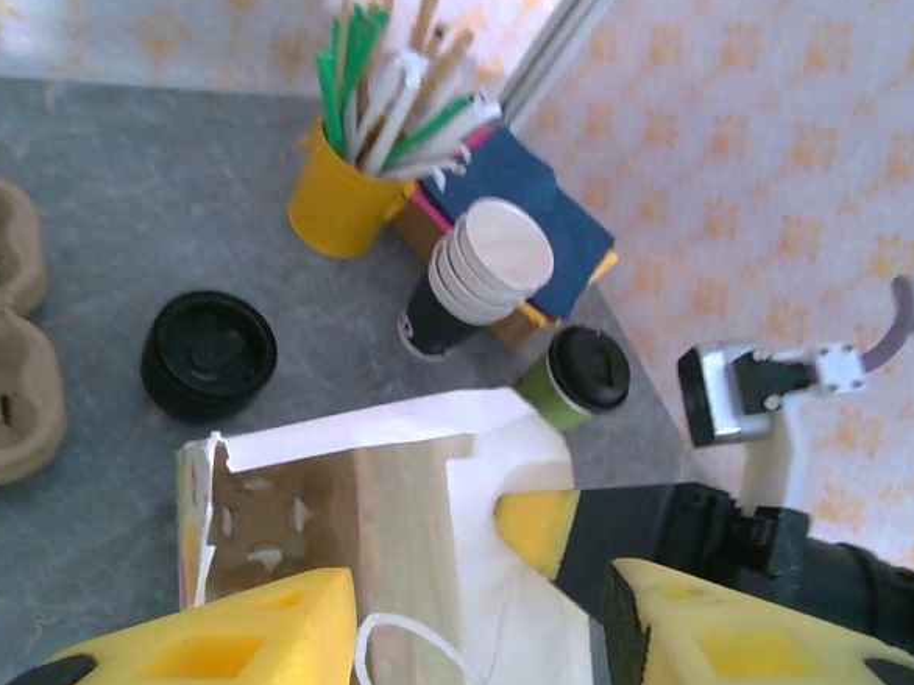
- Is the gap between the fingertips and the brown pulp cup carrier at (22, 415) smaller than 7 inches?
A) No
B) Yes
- A)
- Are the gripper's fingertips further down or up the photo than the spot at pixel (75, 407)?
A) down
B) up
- A)
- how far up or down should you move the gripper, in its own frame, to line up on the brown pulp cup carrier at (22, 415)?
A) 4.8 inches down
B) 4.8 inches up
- A)
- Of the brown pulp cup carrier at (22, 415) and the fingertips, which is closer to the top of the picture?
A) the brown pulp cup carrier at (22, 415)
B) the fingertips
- A)
